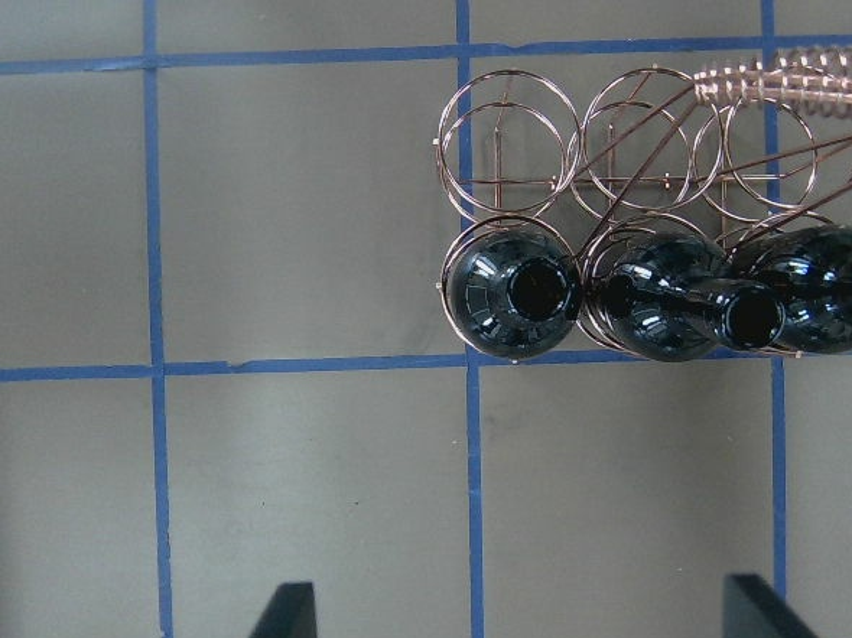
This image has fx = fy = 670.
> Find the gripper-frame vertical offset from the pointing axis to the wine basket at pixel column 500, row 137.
18.5 centimeters up
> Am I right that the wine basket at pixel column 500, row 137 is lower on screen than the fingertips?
no
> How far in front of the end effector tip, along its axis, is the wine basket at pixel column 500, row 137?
37.1 centimeters
